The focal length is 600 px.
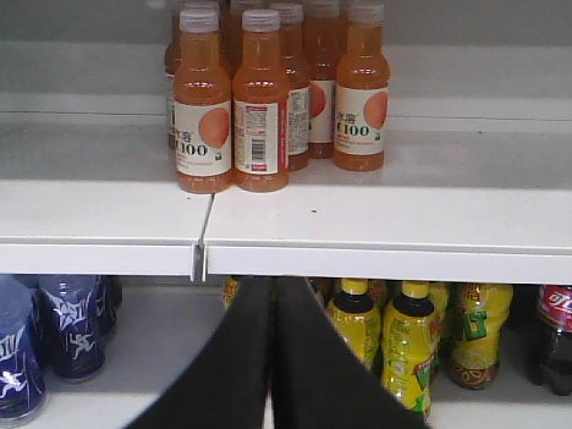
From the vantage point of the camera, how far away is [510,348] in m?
0.905

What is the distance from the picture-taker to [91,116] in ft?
2.884

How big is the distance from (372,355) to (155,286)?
0.433 meters

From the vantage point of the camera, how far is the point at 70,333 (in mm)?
804

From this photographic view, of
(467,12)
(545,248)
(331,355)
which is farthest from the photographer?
(467,12)

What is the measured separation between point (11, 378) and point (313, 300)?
737mm

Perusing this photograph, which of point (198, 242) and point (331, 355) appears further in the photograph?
point (198, 242)

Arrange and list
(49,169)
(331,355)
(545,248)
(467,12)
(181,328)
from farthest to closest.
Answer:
(181,328)
(467,12)
(49,169)
(545,248)
(331,355)

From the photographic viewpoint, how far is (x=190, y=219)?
2.061 ft

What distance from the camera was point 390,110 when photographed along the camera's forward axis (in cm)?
88.2

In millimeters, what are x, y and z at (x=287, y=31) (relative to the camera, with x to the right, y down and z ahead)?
(2, -206, 667)

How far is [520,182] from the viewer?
72.4 centimetres

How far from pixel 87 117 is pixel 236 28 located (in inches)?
13.07

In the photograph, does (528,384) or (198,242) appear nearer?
(198,242)

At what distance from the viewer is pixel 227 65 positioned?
2.127 feet

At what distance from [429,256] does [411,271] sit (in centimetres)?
2.4

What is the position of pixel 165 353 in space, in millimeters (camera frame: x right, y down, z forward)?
(-174, 200, 889)

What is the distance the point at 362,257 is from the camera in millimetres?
586

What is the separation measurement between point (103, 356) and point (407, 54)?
0.603m

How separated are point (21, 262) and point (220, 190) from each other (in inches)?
8.59

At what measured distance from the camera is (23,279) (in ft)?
2.424

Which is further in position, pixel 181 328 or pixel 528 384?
pixel 181 328

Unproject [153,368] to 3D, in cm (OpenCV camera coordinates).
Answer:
(-18.5, 21.4, 86.3)
